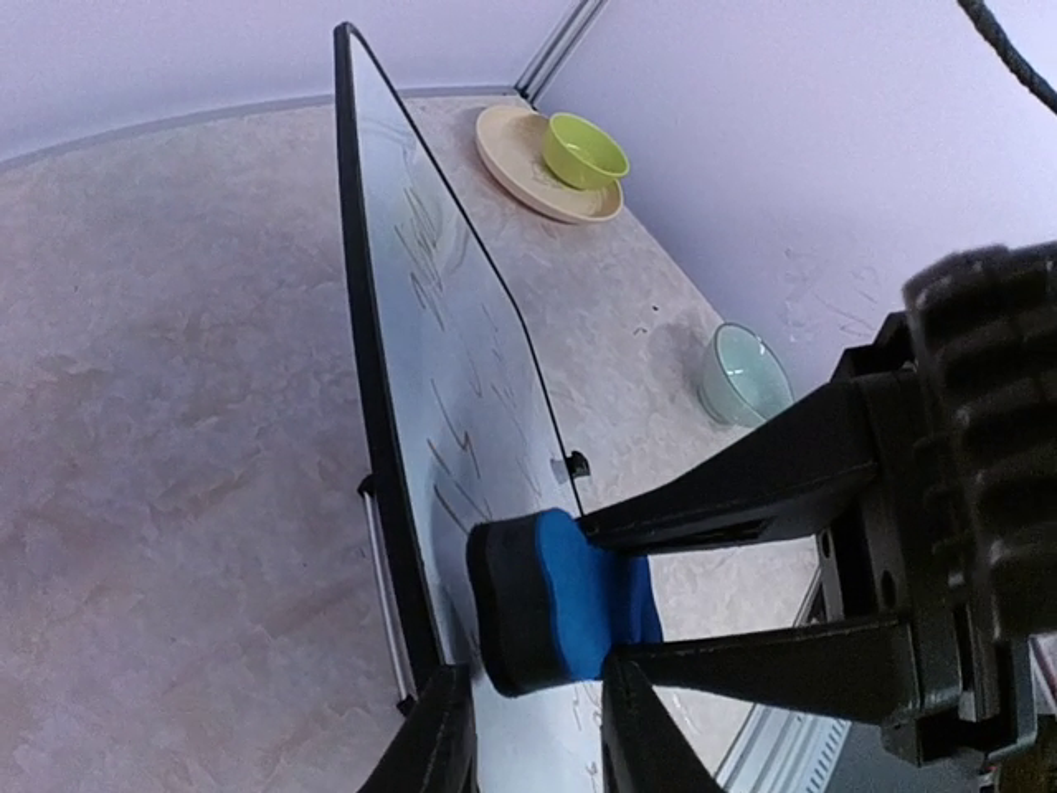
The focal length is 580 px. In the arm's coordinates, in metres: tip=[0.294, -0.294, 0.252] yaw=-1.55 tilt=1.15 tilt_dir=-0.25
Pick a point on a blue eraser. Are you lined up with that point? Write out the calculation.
Blue eraser: pixel (537, 603)
Going straight down, the gripper lands at: (505, 693)
Offset right in the picture: about 0.001 m
Offset up in the picture: about 0.016 m
Picture right, in the arm's axes = (cos(yaw), sin(yaw)) = (cos(-1.55), sin(-1.55)) = (0.021, -1.000)
Picture up, in the arm's axes = (-sin(yaw), cos(yaw)) = (1.000, 0.021)
Move = offset right * picture right + offset up * picture up = 0.001 * (0.021, -1.000) + 0.016 * (1.000, 0.021) = (0.016, -0.001) m
New position = tip + move = (0.294, -0.294) + (0.016, -0.001) = (0.310, -0.295) m
Length of the move = sqrt(0.016^2 + (-0.001)^2) = 0.016 m
Lined up (within 0.02 m)? 0.016 < 0.02, so yes
